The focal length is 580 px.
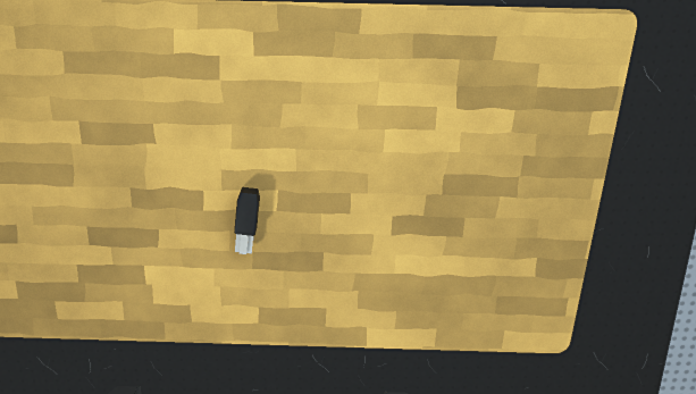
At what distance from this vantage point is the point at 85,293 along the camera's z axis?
0.407m

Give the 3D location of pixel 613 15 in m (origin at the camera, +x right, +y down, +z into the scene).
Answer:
(0.159, -0.110, 0.365)

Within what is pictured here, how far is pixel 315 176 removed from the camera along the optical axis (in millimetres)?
388

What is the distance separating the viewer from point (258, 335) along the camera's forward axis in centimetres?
42.8

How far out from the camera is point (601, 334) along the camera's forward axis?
44.5cm

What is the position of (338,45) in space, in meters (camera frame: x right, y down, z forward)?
(-0.006, -0.094, 0.360)

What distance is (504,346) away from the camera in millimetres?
443

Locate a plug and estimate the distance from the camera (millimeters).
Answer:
[246,219], 380 millimeters

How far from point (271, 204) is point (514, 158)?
0.164 m

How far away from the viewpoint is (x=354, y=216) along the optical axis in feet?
1.311

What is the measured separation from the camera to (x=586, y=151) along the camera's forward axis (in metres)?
0.394

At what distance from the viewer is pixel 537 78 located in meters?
0.375

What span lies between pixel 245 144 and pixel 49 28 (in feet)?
0.462
